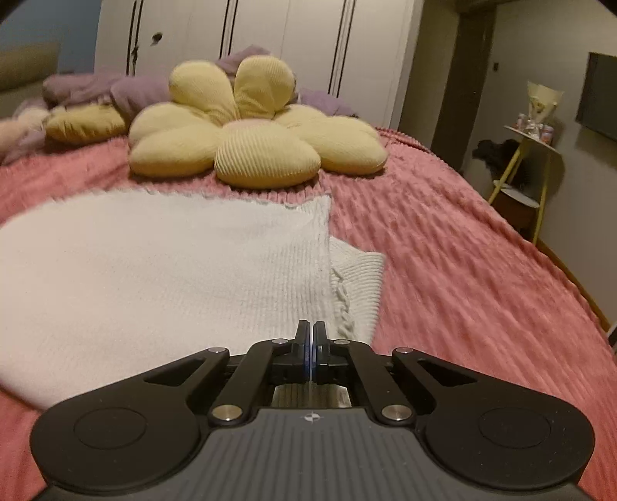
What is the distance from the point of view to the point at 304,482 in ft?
0.124

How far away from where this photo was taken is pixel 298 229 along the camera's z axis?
26.7cm

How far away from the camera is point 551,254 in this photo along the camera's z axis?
4.687ft

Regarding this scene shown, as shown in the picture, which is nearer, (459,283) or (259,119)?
(459,283)

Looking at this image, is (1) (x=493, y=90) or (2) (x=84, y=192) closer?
(2) (x=84, y=192)

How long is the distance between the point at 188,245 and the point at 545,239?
2.135 m

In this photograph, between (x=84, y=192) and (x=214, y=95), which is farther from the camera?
(x=214, y=95)

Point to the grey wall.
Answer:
(558,46)

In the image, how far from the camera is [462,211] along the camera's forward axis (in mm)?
407

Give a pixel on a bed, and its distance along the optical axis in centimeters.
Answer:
[443,239], 31.2 centimeters

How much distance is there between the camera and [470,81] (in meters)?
2.438

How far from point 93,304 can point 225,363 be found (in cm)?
15.6

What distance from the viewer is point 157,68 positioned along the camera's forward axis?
1.569 meters

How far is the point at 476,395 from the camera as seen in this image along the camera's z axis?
0.188 ft

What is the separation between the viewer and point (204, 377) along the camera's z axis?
0.070 meters

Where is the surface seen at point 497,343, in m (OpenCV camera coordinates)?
(0.151, 0.067, 0.191)

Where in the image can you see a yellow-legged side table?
[531,142]

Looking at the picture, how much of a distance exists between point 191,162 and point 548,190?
2.165 meters

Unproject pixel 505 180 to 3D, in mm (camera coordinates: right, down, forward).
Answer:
(1270, -532, 1527)

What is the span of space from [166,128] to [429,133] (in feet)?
12.332
